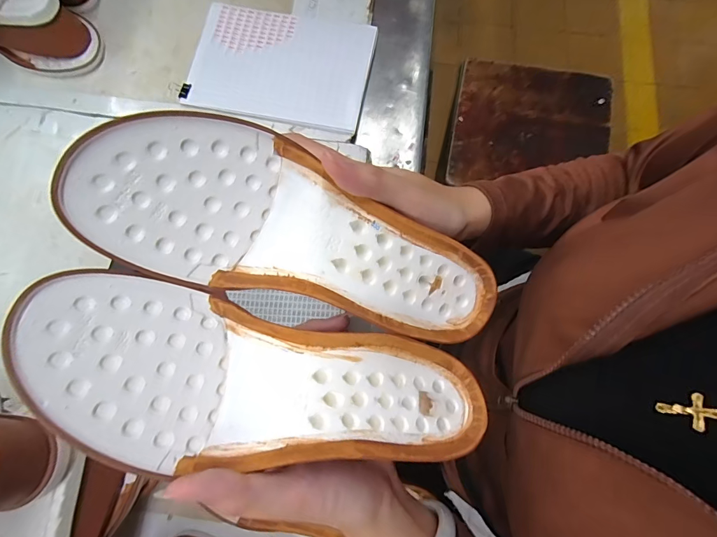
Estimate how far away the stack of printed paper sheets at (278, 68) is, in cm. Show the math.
Endpoints: (195, 50), (366, 81)
True size ≈ 21.2 cm
Size in pixels = sqrt((366 - 195)^2 + (81 - 50)^2) = 174 px
Focal length ≈ 390 px
Distance from the camera = focal length * true size / size in pixels = 390 * 21.2 / 174 = 47.5 cm
